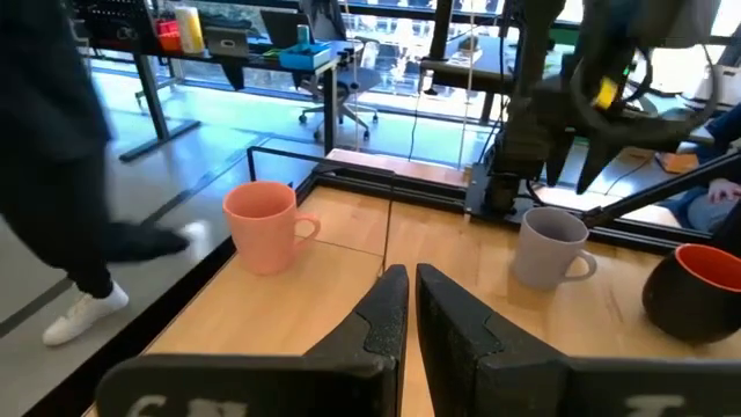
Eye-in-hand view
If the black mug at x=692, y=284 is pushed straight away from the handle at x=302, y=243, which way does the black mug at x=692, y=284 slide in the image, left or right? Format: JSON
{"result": "right"}

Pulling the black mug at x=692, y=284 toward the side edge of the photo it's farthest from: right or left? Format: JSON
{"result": "left"}

